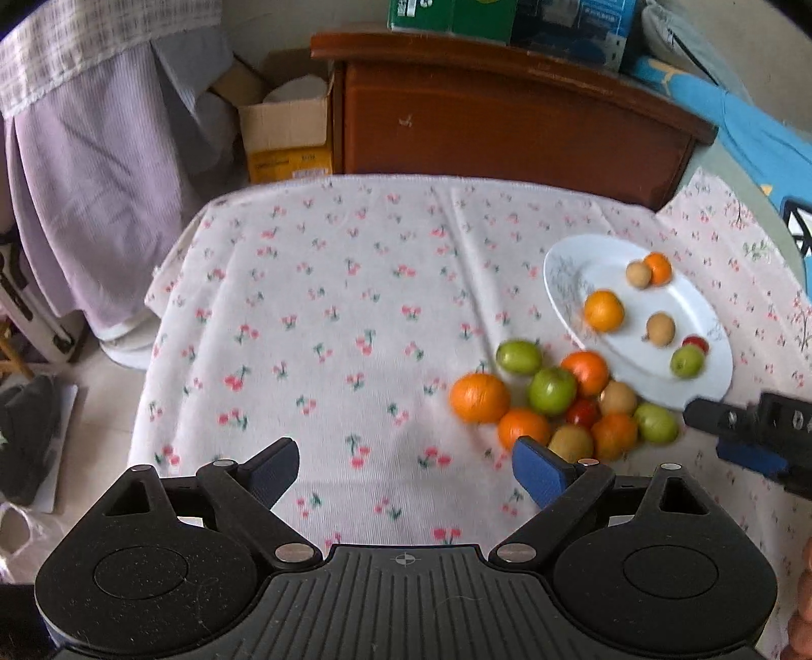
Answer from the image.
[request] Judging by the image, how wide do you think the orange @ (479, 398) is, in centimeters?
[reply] 3.6cm
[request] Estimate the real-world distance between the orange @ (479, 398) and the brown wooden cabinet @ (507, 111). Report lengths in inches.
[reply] 12.4in
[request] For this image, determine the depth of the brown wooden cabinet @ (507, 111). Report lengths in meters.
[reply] 0.333m
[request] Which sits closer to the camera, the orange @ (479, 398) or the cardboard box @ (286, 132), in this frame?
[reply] the orange
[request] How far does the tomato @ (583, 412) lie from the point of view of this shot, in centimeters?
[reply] 21.2cm
